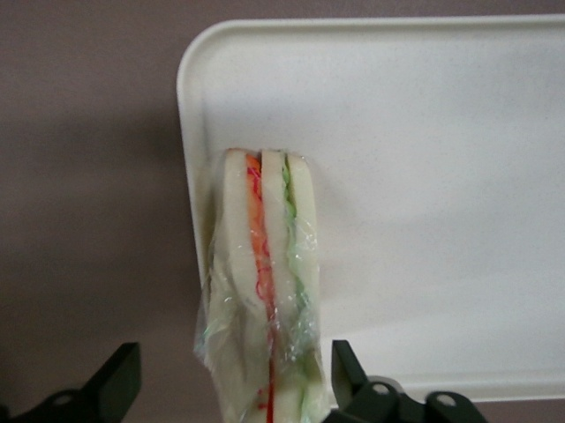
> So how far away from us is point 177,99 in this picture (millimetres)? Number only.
194
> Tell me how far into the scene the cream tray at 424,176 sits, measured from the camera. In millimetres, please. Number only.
212
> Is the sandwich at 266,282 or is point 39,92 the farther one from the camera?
point 39,92
